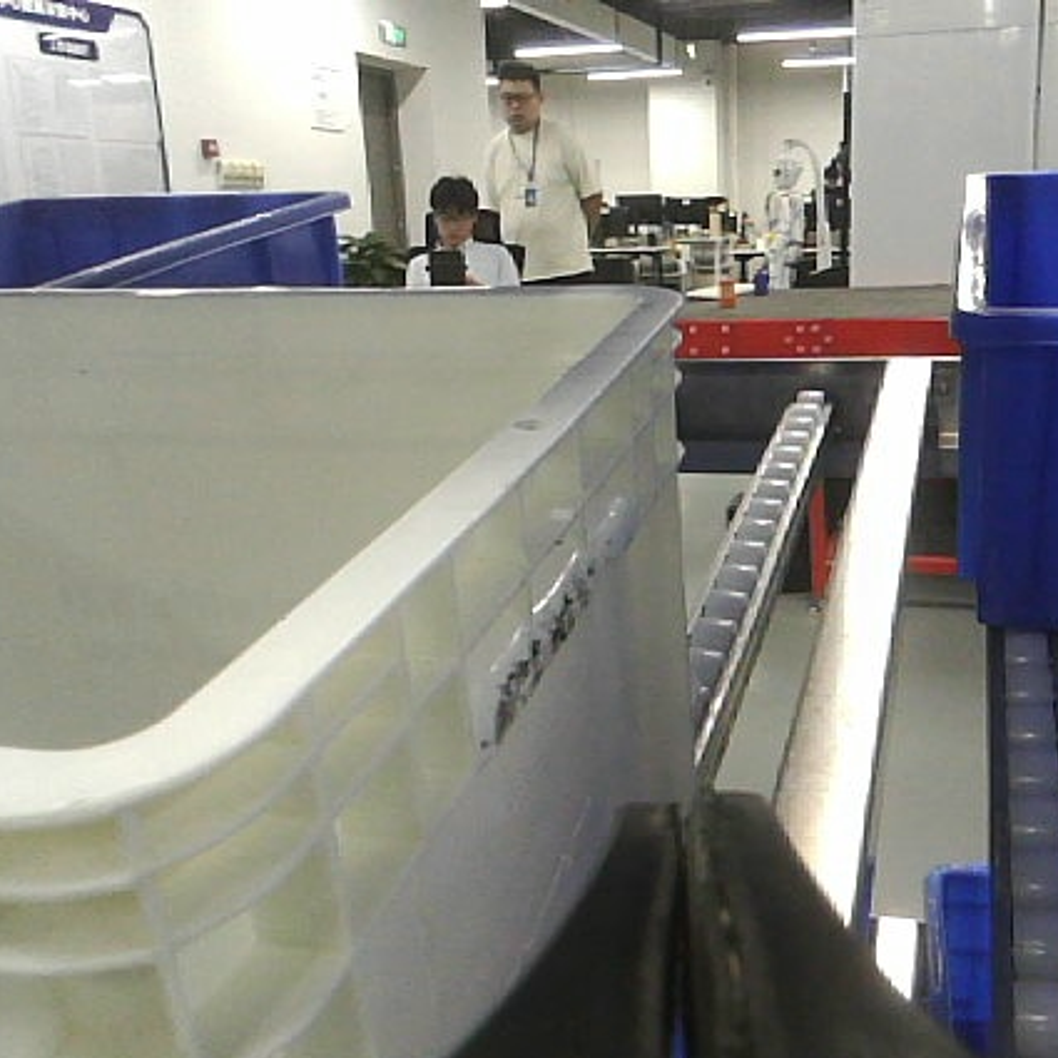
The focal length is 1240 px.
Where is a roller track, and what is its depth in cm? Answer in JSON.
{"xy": [753, 546], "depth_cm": 79.1}
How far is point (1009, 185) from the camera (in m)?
0.973
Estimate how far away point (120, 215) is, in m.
1.170
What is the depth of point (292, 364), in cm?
42.3
